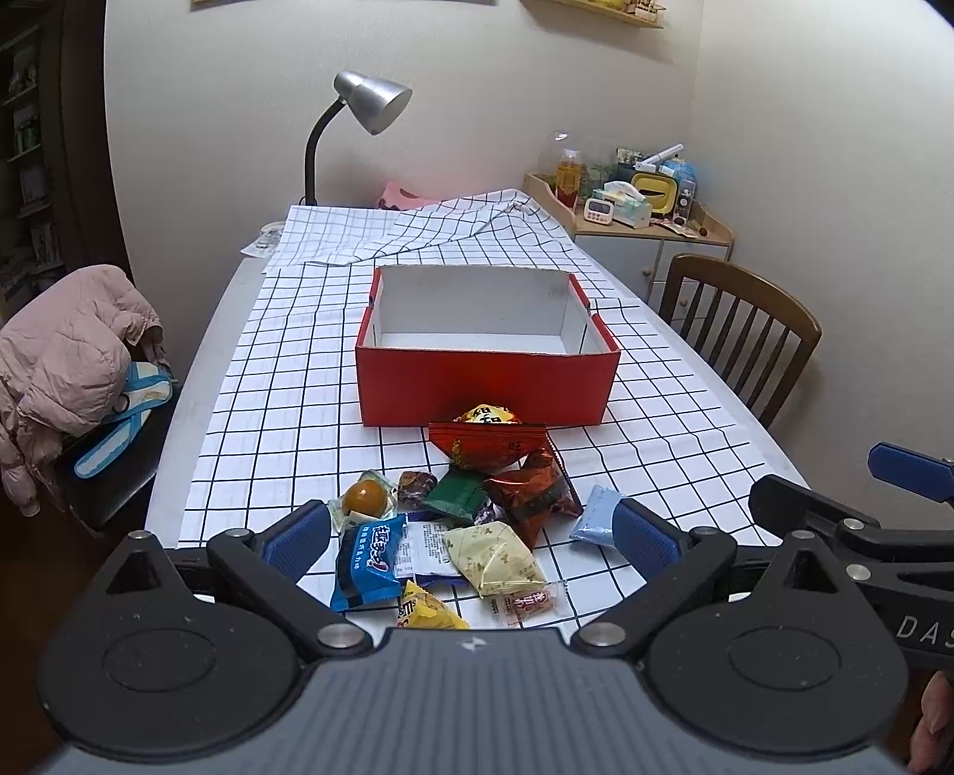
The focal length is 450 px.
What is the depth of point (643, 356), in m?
0.664
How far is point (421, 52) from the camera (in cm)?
95.7
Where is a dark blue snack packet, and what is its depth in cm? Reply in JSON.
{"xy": [365, 579], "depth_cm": 31.8}
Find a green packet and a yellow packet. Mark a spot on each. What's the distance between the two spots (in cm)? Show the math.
Green packet: pixel (458, 496), depth ≈ 40.6 cm
Yellow packet: pixel (422, 611), depth ≈ 30.0 cm
Offset in the image plane ≈ 7.0 cm
Depth offset = 40.6 - 30.0 = 10.6 cm
Straight-line distance = √(offset in the image plane² + depth offset²) = √(7.0² + 10.6²) = 12.7 cm
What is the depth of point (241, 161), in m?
1.006
